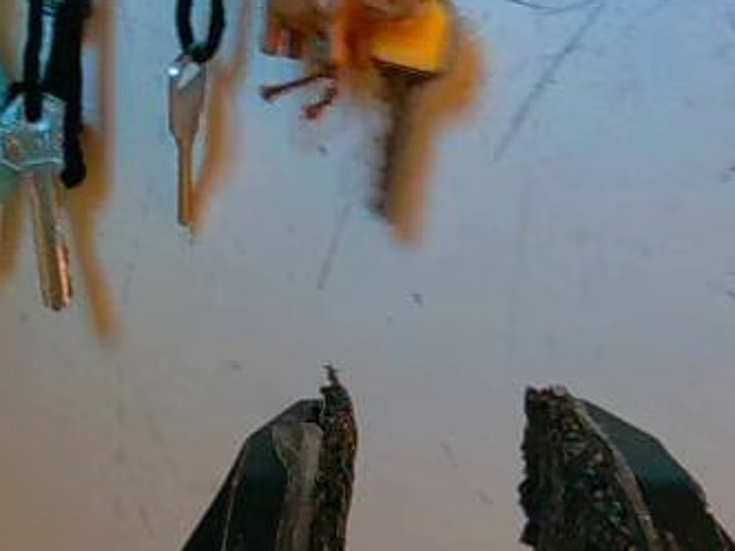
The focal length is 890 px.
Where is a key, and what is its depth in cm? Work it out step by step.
Position in the image: (187, 76)
Endpoints: (187, 56), (187, 226)
Size in pixels = 226 - 56 = 170 px
Real size: about 4.0 cm
Depth = focal length * real size / size in pixels = 890 * 4.0 / 170 = 20.9 cm
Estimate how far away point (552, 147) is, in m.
0.183
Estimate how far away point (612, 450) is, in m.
0.089
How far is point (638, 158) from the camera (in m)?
0.177
